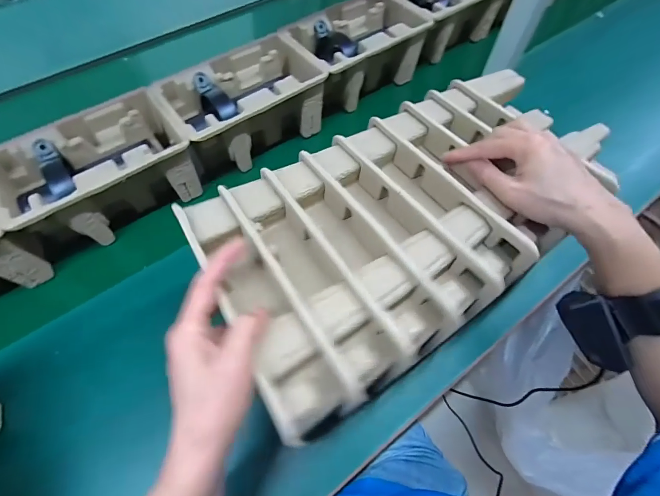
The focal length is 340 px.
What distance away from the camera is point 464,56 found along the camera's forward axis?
721 millimetres

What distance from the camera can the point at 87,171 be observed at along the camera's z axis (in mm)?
401

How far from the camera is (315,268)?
0.311m

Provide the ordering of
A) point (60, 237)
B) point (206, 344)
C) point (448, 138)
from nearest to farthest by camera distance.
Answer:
point (206, 344) → point (448, 138) → point (60, 237)

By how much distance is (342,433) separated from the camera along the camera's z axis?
1.243 feet

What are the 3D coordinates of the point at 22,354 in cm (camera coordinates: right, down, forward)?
(-36.1, 12.5, 39.3)

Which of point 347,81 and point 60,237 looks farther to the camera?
point 347,81

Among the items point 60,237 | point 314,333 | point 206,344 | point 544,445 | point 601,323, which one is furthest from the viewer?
point 544,445

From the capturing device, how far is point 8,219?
0.369 m

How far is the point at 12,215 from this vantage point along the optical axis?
38.0 centimetres

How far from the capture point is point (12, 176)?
0.433 meters

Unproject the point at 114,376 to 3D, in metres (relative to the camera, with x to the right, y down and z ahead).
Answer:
(-0.282, 0.167, 0.438)

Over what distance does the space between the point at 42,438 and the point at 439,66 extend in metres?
0.861

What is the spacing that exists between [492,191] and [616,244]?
0.105m

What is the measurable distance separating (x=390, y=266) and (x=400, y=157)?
144 millimetres

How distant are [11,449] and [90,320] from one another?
15.0cm

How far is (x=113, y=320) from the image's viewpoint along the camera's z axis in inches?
17.90

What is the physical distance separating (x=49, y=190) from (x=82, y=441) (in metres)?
0.300

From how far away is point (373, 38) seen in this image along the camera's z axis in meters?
0.549

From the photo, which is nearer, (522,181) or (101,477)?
(522,181)

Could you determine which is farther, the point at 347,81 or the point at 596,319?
the point at 347,81

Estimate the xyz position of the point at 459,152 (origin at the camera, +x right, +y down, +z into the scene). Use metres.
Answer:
(0.133, -0.098, 0.355)

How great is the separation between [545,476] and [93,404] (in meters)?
0.951
